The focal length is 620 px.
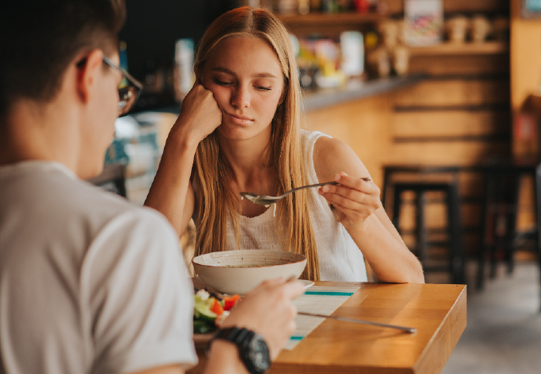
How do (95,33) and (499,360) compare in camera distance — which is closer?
(95,33)

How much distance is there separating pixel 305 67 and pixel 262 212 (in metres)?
3.06

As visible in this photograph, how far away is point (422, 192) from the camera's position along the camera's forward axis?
428 cm

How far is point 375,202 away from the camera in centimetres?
135

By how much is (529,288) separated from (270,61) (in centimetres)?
398

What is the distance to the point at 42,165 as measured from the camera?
0.68 meters

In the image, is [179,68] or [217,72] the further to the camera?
[179,68]

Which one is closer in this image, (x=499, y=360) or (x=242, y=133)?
(x=242, y=133)

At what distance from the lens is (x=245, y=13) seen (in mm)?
1700

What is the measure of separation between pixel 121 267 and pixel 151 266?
3 cm

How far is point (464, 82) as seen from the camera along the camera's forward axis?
6.02m

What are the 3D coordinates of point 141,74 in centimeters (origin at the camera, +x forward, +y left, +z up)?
(421, 89, 77)

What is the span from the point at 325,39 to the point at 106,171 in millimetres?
3840

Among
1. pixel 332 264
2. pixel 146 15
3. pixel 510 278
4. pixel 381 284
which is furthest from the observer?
pixel 510 278

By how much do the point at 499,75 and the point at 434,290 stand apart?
202 inches

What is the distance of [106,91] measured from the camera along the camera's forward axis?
0.76m

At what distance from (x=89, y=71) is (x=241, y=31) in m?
0.97

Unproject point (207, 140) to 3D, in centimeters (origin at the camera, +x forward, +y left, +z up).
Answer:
(182, 19, 14)

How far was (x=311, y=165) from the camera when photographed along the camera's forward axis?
68.2 inches

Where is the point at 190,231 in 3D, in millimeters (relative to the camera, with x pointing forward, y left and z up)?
(2848, 370, -204)

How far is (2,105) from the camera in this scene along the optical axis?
69cm

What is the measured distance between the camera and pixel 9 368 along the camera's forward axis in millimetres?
655

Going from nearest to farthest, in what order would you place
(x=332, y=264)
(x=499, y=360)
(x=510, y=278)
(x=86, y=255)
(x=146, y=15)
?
(x=86, y=255)
(x=332, y=264)
(x=499, y=360)
(x=146, y=15)
(x=510, y=278)
